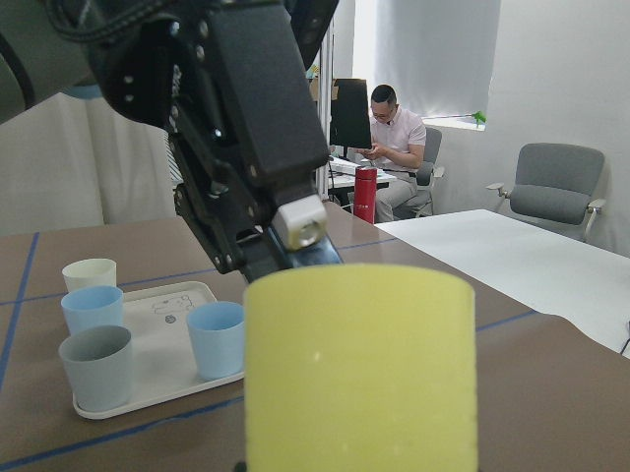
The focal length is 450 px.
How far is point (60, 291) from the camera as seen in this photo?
827mm

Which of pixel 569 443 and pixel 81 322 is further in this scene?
pixel 81 322

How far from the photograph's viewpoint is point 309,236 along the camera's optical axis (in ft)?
0.57

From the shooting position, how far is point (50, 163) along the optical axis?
1.59 metres

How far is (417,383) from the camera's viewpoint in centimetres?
10.1

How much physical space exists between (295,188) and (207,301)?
2.174 feet

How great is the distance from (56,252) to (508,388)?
3.080 ft

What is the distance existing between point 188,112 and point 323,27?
0.335 feet

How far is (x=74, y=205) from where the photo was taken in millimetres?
1646

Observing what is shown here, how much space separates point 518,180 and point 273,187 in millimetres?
2890

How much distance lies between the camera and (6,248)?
1.02 meters

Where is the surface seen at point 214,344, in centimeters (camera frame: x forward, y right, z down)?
(56.1, -12.6, 13.6)

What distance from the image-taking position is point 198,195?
0.22m

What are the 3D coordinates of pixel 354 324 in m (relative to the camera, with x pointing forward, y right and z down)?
(0.102, 0.009, 0.020)

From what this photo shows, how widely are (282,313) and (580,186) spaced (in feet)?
9.28

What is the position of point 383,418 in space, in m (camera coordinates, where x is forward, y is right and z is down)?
(0.099, 0.015, 0.040)

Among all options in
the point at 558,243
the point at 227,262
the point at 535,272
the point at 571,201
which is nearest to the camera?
the point at 227,262

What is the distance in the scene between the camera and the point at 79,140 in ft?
5.25

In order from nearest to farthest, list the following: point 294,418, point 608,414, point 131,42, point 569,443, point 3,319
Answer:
point 294,418 < point 131,42 < point 569,443 < point 608,414 < point 3,319

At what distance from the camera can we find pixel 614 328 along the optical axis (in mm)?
932

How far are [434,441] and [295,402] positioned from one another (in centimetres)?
3.3

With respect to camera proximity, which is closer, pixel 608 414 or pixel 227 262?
pixel 227 262
